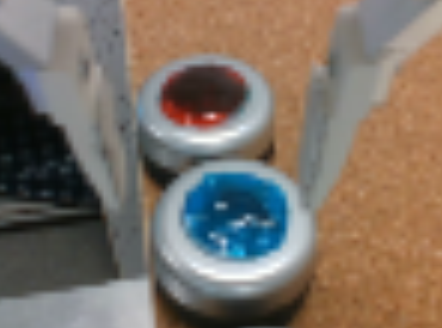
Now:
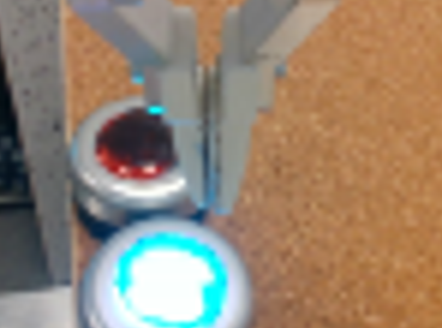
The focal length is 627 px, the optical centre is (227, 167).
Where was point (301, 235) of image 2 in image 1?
[365, 181]
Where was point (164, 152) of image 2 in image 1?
[224, 100]
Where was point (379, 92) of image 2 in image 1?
[435, 44]
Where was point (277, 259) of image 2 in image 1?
[341, 202]
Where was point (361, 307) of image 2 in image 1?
[428, 242]
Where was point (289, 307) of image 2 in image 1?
[355, 245]
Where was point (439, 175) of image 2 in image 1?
out of view
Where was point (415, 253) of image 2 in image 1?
out of view
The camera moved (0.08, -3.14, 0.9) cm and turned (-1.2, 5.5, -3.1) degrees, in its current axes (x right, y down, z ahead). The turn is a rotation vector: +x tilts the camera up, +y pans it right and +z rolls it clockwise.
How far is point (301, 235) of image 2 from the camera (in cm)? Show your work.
Match in image 1: (365, 181)
Lens distortion: small
With the camera's turn undone = (365, 181) rotated by (1.2, -5.5, 3.1) degrees = (302, 173)
Disparity in y = 173 − 235 = -62 px
Pixels from centre = 173 − 167 = 6 px
Depth = (focal length × move down − pixels from centre × move ahead) / disparity = (627 × (-3.14) − 6 × 0.9) / (-62) = (-1968.78 − 5.4) / (-62) = -1974.18 / (-62) = 31.8 cm
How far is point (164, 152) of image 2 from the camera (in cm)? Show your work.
Match in image 1: (224, 100)
Lens distortion: small
With the camera's turn undone = (224, 100) rotated by (1.2, -5.5, 3.1) degrees = (168, 85)
Disparity in y = 85 − 152 = -67 px
Pixels from centre = 85 − 167 = -82 px
Depth = (focal length × move down − pixels from centre × move ahead) / disparity = (627 × (-3.14) − (-82) × 0.9) / (-67) = (-1968.78 − (-73.8)) / (-67) = -1894.98 / (-67) = 28.3 cm
